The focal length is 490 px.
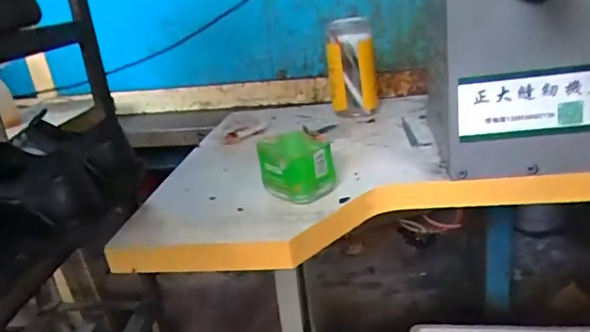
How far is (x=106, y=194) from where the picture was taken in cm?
64.7

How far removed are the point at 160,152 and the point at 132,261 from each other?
2.285 feet

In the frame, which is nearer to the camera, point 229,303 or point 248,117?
point 248,117

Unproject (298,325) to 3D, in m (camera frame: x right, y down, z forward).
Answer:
(0.008, 0.344, 1.052)

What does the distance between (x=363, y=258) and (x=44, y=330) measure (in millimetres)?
1322

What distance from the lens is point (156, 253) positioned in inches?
22.40

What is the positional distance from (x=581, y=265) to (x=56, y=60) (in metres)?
1.697

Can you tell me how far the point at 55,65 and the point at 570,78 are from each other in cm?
130.4

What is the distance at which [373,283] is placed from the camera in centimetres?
181.3

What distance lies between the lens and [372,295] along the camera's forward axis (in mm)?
1718

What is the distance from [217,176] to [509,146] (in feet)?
1.354

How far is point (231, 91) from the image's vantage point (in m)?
1.295

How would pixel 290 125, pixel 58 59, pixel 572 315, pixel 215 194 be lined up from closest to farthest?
pixel 215 194 < pixel 290 125 < pixel 58 59 < pixel 572 315

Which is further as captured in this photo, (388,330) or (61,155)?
(388,330)

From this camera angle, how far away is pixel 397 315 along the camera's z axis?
1662 millimetres

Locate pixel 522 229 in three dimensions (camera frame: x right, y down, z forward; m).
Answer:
(0.737, 0.204, 1.577)

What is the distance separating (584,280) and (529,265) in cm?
16.4

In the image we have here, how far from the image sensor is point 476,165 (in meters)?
0.592

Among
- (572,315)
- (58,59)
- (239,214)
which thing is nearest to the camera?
(239,214)

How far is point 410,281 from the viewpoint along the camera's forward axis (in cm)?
181.4

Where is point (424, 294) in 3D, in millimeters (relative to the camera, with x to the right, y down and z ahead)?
(458, 455, 1726)

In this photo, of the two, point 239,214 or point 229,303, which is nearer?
point 239,214

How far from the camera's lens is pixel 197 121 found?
1421mm
